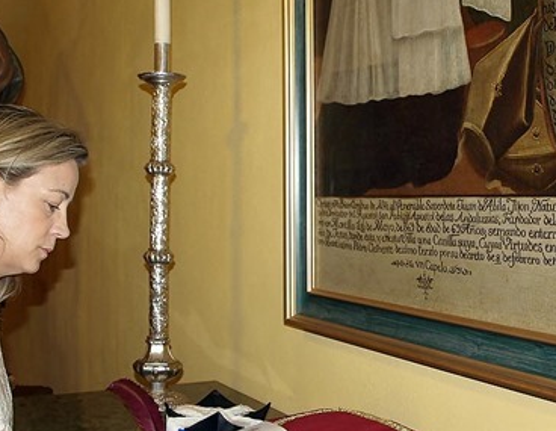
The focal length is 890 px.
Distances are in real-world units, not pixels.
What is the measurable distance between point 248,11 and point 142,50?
2.58ft

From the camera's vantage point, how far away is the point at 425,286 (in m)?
1.41

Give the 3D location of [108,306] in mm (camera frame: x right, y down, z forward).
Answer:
(-588, 316, 3160)

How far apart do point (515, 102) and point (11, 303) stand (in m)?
3.43

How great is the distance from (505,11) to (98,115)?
224 centimetres

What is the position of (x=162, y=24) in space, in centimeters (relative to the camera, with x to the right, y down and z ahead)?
(-22, -36, 173)

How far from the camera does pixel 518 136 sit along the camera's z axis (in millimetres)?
1188

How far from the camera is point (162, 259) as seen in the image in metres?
1.77

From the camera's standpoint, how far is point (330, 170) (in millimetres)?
1701

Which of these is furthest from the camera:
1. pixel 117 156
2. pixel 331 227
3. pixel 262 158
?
pixel 117 156

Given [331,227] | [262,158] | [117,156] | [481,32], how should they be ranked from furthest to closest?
[117,156] > [262,158] > [331,227] > [481,32]

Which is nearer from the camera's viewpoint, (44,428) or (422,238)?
(422,238)

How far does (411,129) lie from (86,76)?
222 cm

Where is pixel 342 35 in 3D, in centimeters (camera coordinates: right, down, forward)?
(12, -33, 165)

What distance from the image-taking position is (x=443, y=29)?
135 cm

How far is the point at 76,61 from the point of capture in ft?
11.8

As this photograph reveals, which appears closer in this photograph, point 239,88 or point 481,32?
point 481,32

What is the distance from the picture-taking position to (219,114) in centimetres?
226

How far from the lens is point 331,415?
136cm

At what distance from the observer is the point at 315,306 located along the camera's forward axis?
5.71ft

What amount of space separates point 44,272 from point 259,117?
2.21 m

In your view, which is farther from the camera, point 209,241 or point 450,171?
point 209,241

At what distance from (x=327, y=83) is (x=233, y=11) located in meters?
0.57
